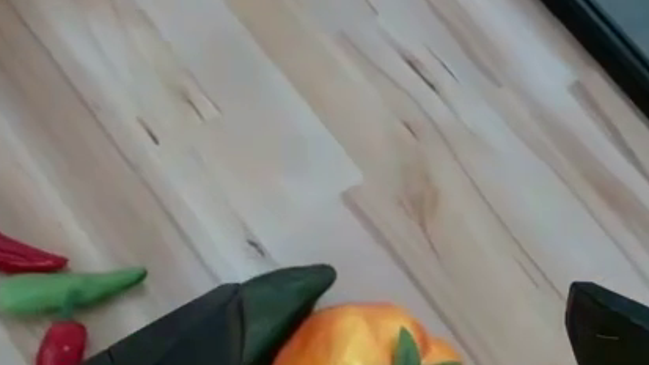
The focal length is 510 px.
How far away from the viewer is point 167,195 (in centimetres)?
24.8

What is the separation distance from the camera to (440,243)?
0.275 m

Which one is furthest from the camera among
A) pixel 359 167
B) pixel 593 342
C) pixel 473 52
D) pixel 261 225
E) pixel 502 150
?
pixel 473 52

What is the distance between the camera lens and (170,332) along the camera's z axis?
80 mm

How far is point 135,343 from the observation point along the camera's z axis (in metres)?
0.077

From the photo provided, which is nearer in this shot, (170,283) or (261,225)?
(170,283)

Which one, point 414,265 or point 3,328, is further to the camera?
point 414,265

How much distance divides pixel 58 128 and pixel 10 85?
31mm

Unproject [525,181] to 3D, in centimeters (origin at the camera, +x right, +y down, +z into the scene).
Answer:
(12.6, -0.1, 31.0)

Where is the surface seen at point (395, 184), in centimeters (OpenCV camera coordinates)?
(4.0, 0.2, 28.4)

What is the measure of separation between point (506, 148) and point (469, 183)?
0.042 m

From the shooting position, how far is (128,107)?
0.264 m

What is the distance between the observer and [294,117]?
0.287 meters

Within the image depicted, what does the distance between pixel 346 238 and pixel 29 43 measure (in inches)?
7.25

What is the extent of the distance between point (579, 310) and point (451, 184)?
201 mm

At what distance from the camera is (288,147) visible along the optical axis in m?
0.277

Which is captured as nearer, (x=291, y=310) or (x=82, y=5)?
(x=291, y=310)

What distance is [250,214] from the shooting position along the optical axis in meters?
0.254

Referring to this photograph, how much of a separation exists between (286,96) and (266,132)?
0.028 meters

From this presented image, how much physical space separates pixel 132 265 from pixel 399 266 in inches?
5.06

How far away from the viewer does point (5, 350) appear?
202 mm

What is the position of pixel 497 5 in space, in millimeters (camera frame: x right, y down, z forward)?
(129, -131, 379)

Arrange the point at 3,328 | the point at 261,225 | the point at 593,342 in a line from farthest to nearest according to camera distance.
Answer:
the point at 261,225
the point at 3,328
the point at 593,342
